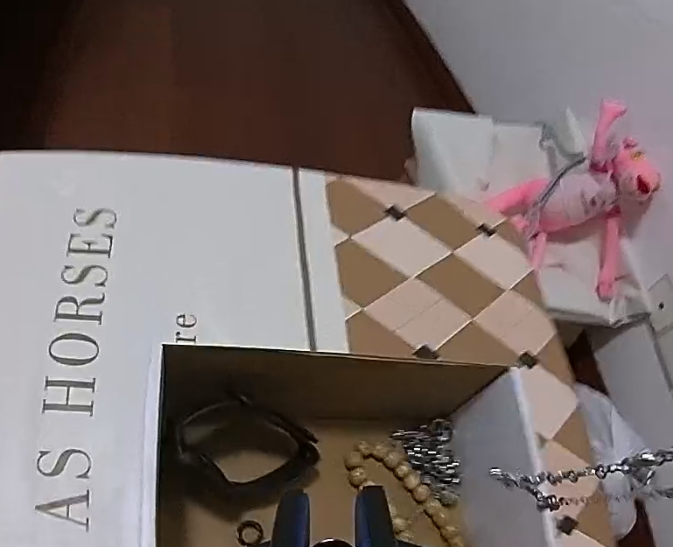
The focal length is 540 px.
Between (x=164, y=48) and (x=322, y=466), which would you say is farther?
(x=164, y=48)

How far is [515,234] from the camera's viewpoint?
0.445 metres

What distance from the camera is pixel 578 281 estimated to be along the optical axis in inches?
33.30

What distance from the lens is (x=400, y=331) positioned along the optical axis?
34.3 centimetres

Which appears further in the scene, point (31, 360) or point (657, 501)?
point (657, 501)

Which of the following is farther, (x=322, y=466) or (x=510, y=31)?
(x=510, y=31)

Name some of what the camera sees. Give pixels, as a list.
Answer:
- silver chain (577,474)

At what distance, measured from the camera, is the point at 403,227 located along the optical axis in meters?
0.402

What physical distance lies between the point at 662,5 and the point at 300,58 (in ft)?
2.988

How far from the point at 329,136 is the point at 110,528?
41.86 inches

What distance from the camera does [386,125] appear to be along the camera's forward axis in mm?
1290

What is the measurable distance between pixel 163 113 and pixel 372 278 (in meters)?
0.885

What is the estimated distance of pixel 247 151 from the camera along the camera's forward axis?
107.6 cm

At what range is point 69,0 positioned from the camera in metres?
1.271

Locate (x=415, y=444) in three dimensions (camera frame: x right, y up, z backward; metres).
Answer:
(0.045, -0.095, -0.289)

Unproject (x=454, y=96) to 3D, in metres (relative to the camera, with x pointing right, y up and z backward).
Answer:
(0.317, 0.488, -1.387)

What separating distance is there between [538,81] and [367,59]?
0.564 m

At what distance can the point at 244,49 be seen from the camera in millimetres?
1313
